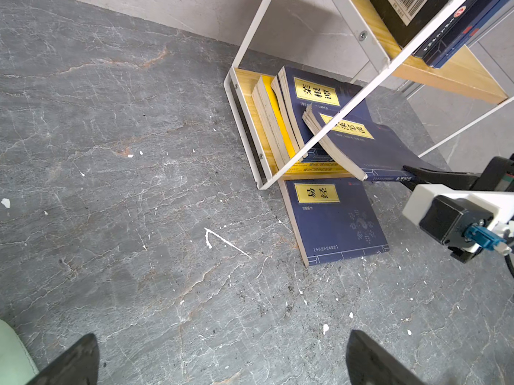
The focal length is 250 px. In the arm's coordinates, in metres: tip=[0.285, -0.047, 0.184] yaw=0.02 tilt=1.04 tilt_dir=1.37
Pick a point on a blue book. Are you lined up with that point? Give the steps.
Blue book: pixel (334, 222)
Where the gripper would land if it went straight down: (156, 360)
Gap right in the image ≈ 0.254 m
Gap up in the image ≈ 0.178 m
Image right, in the arm's axes = (cos(yaw), sin(yaw)) = (cos(0.02), sin(0.02)) = (1.000, 0.020)
Image up, in the arm's axes = (-sin(yaw), cos(yaw)) = (-0.020, 1.000)
Move = gap right × image right + gap up × image up = 0.254 × (1.000, 0.020) + 0.178 × (-0.020, 1.000) = (0.250, 0.183) m
New position = tip + move = (0.285, -0.047) + (0.250, 0.183) = (0.535, 0.136) m
Length of the move = √(0.250² + 0.183²) = 0.310 m
Lined up (within 0.02 m)? 0.310 ≥ 0.02, so no
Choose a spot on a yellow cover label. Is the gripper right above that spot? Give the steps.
Yellow cover label: pixel (312, 92)
Where the gripper would land if it went straight down: (156, 360)
Gap right in the image ≈ 0.168 m
Gap up in the image ≈ 0.317 m
Image right, in the arm's axes = (cos(yaw), sin(yaw)) = (cos(0.02), sin(0.02)) = (1.000, 0.020)
Image up, in the arm's axes = (-sin(yaw), cos(yaw)) = (-0.020, 1.000)
Move = gap right × image right + gap up × image up = 0.168 × (1.000, 0.020) + 0.317 × (-0.020, 1.000) = (0.162, 0.320) m
New position = tip + move = (0.285, -0.047) + (0.162, 0.320) = (0.447, 0.273) m
Length of the move = √(0.162² + 0.320²) = 0.359 m
Lined up (within 0.02 m)? 0.359 ≥ 0.02, so no
